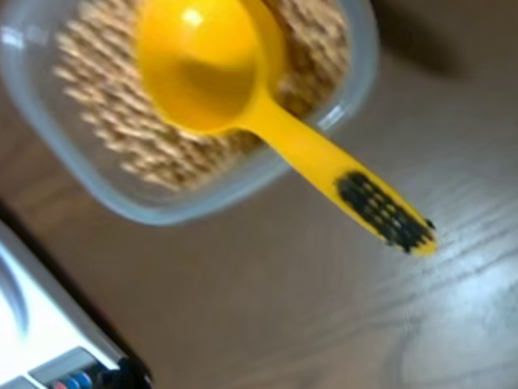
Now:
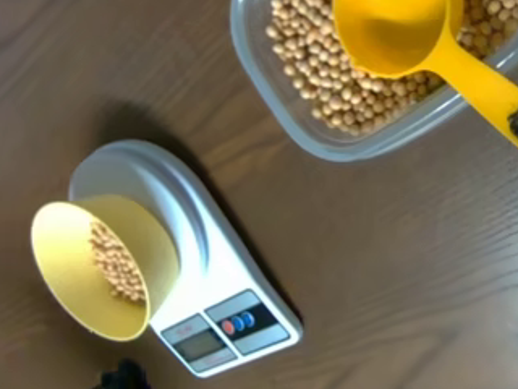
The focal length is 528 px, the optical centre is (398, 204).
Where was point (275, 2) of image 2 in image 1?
[62, 36]
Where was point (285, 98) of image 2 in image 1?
[86, 148]
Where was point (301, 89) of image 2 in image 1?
[106, 139]
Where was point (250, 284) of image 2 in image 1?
[80, 341]
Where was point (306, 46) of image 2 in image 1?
[108, 88]
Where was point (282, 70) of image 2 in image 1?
[79, 116]
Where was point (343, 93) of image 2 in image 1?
[158, 143]
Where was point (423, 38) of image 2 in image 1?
[239, 89]
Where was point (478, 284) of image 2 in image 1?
[334, 327]
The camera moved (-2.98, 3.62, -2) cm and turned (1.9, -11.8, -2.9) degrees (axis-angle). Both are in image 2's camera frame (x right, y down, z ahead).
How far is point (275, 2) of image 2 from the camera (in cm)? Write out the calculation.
Same point in image 1: (62, 36)
Lens distortion: small
Corrected for the turn = (62, 36) rotated by (-1.9, 11.8, 2.9) degrees = (208, 58)
Shift in x = 208 − 275 = -67 px
Pixels from centre = 208 − 398 = -190 px
Depth = (focal length × move right − pixels from centre × move ahead) ÷ shift = (528 × (-2.98) − (-190) × (-2)) ÷ (-67) = (-1573.44 − 380) ÷ (-67) = -1953.44 ÷ (-67) = 29.2 cm
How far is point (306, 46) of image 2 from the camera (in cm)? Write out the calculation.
Same point in image 1: (108, 88)
Lens distortion: small
Corrected for the turn = (108, 88) rotated by (-1.9, 11.8, 2.9) degrees = (243, 104)
Shift in x = 243 − 306 = -63 px
Pixels from centre = 243 − 398 = -155 px
Depth = (focal length × move right − pixels from centre × move ahead) ÷ shift = (528 × (-2.98) − (-155) × (-2)) ÷ (-63) = (-1573.44 − 310) ÷ (-63) = -1883.44 ÷ (-63) = 29.9 cm
